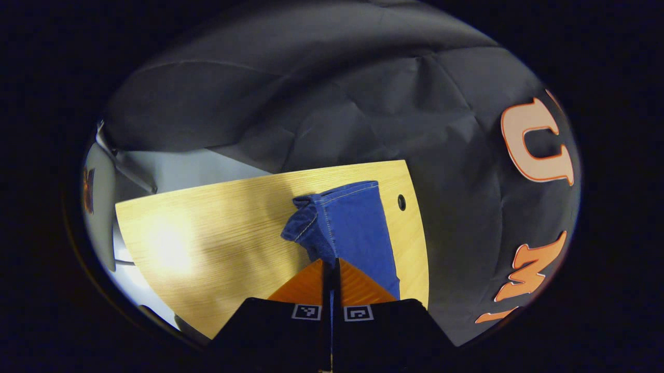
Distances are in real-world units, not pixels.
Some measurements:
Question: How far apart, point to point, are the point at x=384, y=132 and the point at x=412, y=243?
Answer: 19 in

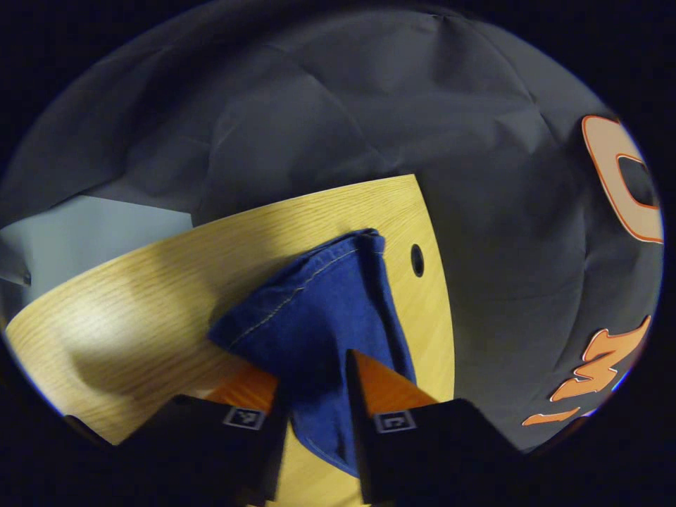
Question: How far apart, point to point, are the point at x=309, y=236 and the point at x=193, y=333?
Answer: 4 in

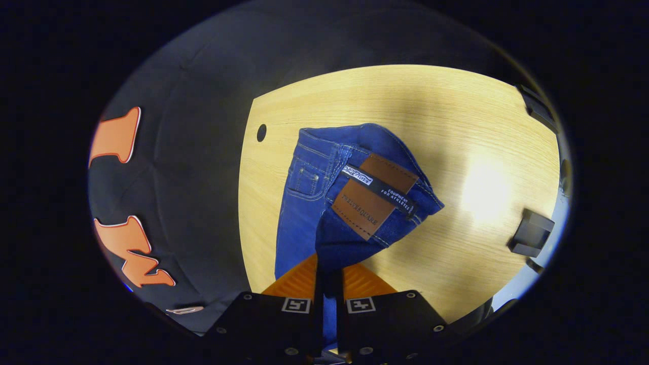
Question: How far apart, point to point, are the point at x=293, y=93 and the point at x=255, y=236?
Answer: 18 in

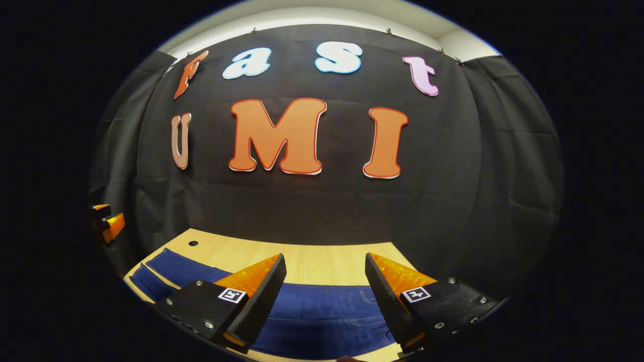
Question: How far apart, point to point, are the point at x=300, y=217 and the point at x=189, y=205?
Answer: 21 in

